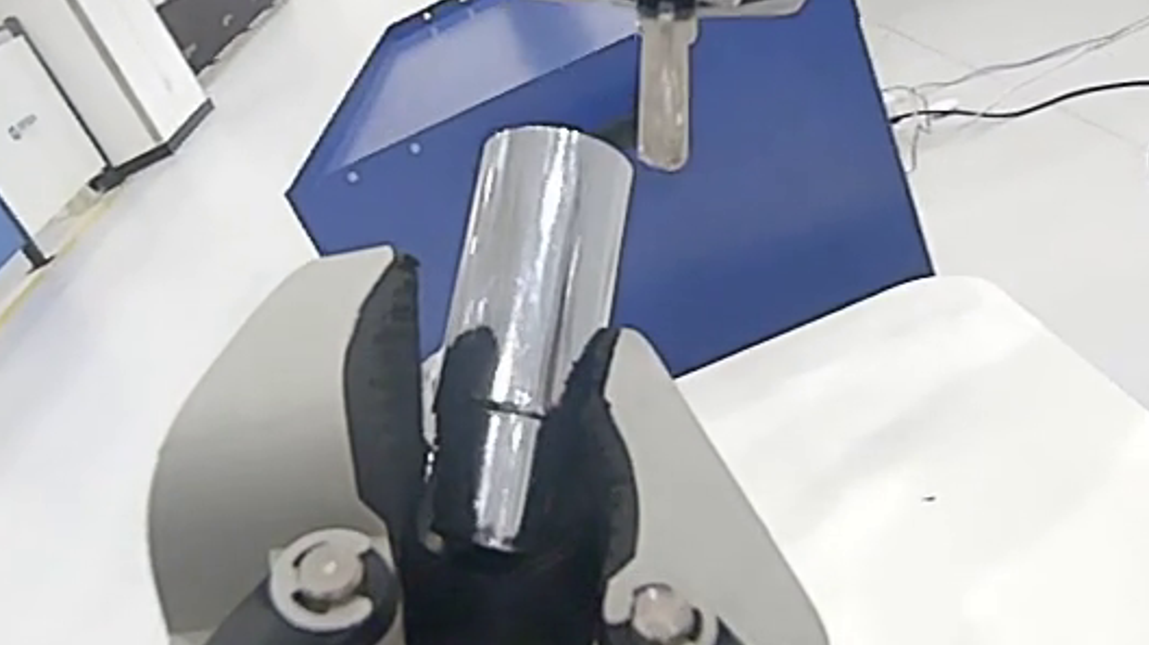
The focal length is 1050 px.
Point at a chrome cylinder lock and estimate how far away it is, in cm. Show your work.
Pixel: (526, 276)
Opposite edges: (449, 319), (585, 347)
Apparent span = sqrt((585 - 449)^2 + (347 - 319)^2) = 139 px
Real span: about 1.7 cm
Depth = focal length * real span / apparent span = 1050 * 1.7 / 139 = 12.8 cm
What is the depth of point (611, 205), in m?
0.137
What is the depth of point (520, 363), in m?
0.125
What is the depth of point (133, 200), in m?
5.685
